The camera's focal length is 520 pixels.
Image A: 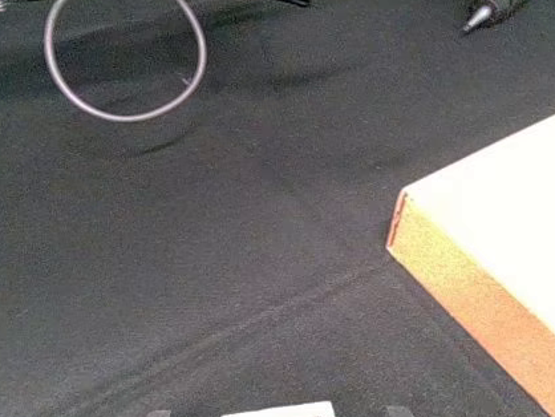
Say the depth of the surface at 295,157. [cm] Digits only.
30.3
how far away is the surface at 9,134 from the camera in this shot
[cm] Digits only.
30.6
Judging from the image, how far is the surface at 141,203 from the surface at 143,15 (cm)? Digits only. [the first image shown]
19.8
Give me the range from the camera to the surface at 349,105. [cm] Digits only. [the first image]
33.9
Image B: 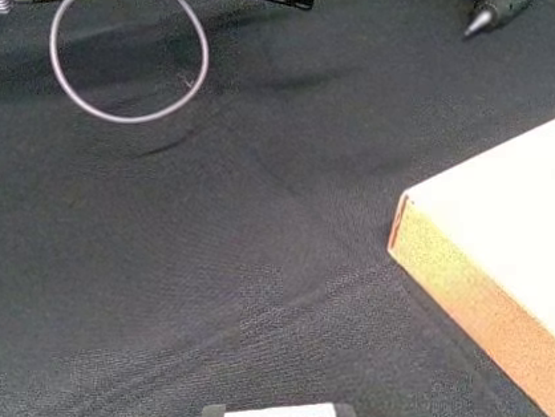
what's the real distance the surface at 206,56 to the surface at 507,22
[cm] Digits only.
25.7
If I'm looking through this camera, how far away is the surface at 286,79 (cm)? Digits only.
36.1
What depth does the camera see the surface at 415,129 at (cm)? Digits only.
33.0
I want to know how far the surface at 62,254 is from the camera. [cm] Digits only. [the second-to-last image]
24.8
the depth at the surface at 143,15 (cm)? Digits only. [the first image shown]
40.3
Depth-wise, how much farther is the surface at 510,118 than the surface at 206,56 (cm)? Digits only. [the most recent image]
5.2
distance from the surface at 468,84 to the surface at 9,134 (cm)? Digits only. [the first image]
29.4
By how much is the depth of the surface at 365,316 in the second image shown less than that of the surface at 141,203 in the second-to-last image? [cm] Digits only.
3.9
